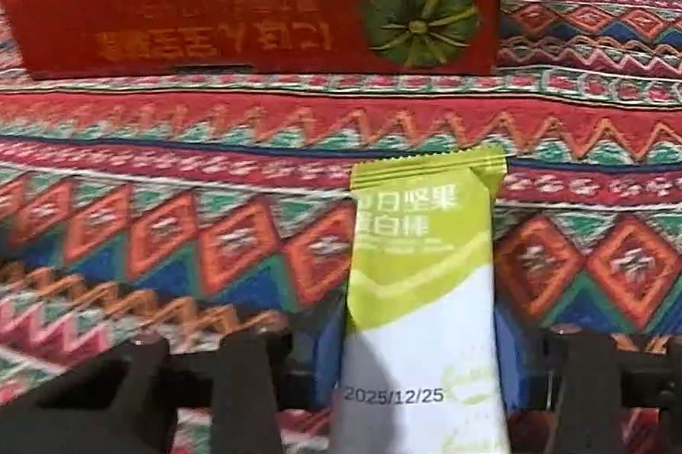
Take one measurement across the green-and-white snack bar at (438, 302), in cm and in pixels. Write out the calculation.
Actual size ≈ 3.5 cm
Edge pixels: (346, 304), (493, 302)
Size in pixels = √((493 - 346)² + (304 - 302)²) = 147 px
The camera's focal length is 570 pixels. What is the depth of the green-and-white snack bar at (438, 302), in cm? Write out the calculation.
Distance = focal length · actual size / size in pixels = 570 · 3.5 / 147 = 13.6 cm
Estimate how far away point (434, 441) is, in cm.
10.3
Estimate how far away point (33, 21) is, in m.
0.30
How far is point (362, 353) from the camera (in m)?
0.12
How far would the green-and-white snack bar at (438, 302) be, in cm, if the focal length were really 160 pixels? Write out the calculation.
Distance = focal length · actual size / size in pixels = 160 · 3.5 / 147 = 3.8 cm
